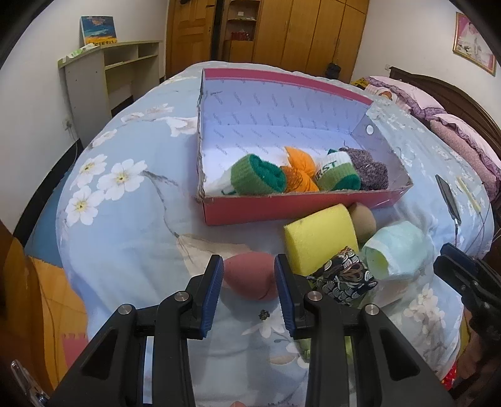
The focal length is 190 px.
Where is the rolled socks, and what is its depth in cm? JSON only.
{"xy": [260, 175], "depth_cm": 14.2}
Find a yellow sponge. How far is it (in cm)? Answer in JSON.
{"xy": [319, 238], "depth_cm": 15.1}
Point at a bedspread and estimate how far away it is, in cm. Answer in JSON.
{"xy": [125, 238], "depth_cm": 15.2}
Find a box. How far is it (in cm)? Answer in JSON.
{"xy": [282, 210], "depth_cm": 17.4}
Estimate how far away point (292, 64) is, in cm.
220.0
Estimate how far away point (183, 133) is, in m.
0.24
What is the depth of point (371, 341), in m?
0.05
